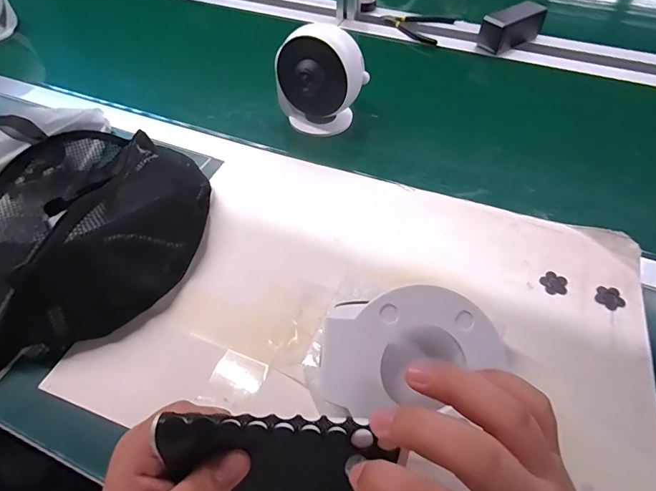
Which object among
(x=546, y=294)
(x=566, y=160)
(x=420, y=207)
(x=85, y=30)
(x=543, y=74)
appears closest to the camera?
(x=546, y=294)

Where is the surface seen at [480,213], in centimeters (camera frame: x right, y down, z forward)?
(18.0, -3.8, 46.3)

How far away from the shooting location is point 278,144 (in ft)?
1.86

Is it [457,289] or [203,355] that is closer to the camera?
[203,355]

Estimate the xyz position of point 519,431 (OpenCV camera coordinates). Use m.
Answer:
(0.073, 0.070, 0.152)

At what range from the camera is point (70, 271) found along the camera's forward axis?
1.137 feet

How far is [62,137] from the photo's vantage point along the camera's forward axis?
490 mm

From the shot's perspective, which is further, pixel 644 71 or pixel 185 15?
pixel 185 15

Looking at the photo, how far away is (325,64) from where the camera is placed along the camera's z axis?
1.666ft

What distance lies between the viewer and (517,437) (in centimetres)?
15.1

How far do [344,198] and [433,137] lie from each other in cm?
17.5

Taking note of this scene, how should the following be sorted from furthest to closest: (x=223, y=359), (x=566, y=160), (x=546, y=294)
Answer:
(x=566, y=160)
(x=546, y=294)
(x=223, y=359)

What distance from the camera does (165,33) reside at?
2.988ft

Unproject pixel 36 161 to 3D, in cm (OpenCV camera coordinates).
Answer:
(-33.9, -9.9, 46.9)

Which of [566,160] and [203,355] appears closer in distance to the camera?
[203,355]

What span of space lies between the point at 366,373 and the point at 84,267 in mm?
270

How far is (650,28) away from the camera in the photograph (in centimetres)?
108.8

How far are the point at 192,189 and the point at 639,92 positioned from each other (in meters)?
0.72

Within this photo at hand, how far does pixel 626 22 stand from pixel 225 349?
1428 millimetres

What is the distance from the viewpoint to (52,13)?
848mm

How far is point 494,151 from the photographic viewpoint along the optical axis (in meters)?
0.54

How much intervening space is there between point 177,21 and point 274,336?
854 mm

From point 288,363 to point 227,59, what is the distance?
823mm
